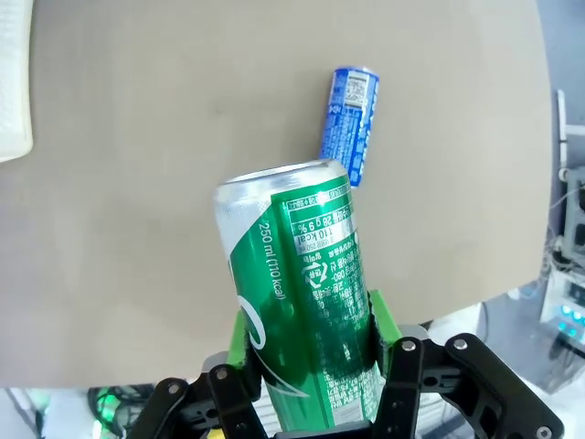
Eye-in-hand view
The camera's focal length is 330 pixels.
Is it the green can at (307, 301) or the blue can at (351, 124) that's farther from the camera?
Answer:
blue can
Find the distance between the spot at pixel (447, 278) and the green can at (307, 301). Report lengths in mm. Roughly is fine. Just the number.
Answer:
456
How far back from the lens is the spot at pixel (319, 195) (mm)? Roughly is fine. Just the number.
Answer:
105
